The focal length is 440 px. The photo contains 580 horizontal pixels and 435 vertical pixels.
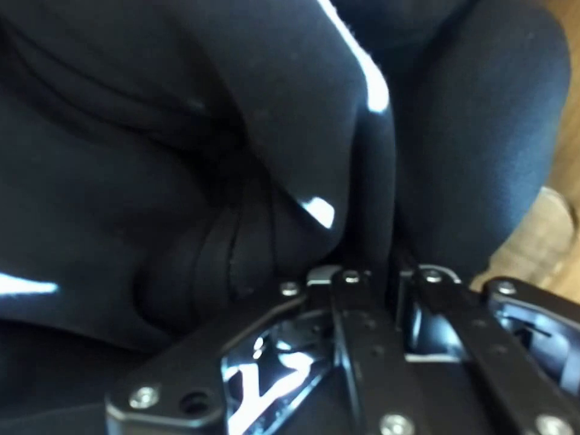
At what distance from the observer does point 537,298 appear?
11.6cm

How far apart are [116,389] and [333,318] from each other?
5.4cm

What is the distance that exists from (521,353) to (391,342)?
25 millimetres

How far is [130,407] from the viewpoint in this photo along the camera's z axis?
0.080 meters

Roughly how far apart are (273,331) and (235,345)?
0.016 metres

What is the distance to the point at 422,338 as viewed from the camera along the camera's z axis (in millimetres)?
118

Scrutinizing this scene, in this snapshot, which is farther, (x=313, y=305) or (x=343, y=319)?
(x=313, y=305)

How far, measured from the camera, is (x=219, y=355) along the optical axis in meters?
0.094

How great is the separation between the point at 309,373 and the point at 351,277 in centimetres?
2.9

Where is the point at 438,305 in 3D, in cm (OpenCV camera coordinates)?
(3.7, 2.2, 11.1)

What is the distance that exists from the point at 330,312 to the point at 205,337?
0.036m

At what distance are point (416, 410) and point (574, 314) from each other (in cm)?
6.4

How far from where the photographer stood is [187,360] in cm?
9.3

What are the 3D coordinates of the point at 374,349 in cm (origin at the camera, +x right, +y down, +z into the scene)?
(1.7, 2.7, 8.9)

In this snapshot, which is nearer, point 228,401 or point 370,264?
point 228,401

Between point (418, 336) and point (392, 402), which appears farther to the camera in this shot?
point (418, 336)

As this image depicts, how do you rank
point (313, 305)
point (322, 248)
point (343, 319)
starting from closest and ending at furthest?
1. point (343, 319)
2. point (313, 305)
3. point (322, 248)

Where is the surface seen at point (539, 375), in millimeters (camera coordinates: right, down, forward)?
(44, 28, 79)

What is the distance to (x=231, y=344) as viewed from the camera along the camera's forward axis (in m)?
0.098

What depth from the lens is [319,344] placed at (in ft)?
0.405

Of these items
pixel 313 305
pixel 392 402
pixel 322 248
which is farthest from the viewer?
pixel 322 248

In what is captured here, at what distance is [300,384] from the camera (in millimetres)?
118

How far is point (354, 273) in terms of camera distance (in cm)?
12.9
